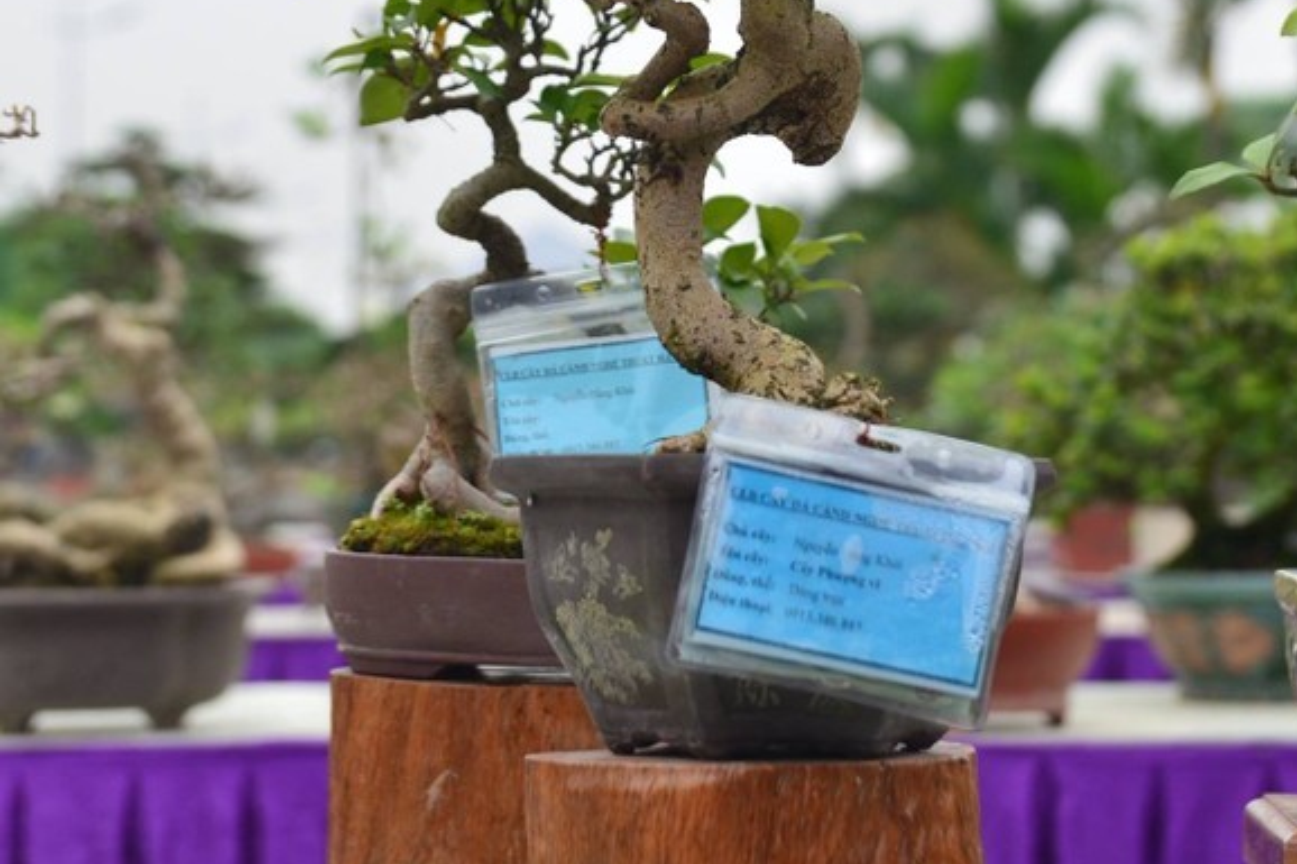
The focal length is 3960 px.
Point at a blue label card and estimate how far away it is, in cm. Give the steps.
Position in the image: (849, 577)
Edge pixels: (696, 559), (1006, 600)
Span in the image = sqrt((1006 - 696)^2 + (600 - 559)^2) = 313 px
Physical span: about 9.1 cm
Distance from the camera = focal length * physical span / span in the image = 3960 * 9.1 / 313 = 115.1 cm
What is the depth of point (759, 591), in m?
1.15
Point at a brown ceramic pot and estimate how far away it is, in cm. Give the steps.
Position in the image: (431, 613)
Edge pixels: (324, 598), (541, 631)
Span in the image = sqrt((541 - 324)^2 + (631 - 598)^2) = 219 px
Physical span: about 8.0 cm
Distance from the camera = focal length * physical span / span in the image = 3960 * 8.0 / 219 = 144.7 cm
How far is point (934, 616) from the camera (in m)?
1.16
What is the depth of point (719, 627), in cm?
114.2
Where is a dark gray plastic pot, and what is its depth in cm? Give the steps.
Position in the image: (631, 616)
Edge pixels: (497, 458), (887, 755)
Span in the image = sqrt((887 - 497)^2 + (755 - 458)^2) = 490 px
Physical span: about 14.8 cm
Distance from the camera = focal length * physical span / span in the image = 3960 * 14.8 / 490 = 119.6 cm
